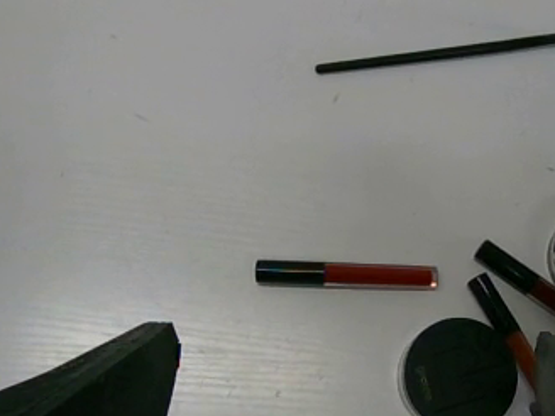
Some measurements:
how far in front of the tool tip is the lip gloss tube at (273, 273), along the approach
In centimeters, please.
Close to 15.5 centimeters.
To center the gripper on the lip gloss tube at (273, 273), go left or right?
Left, judging by the image.
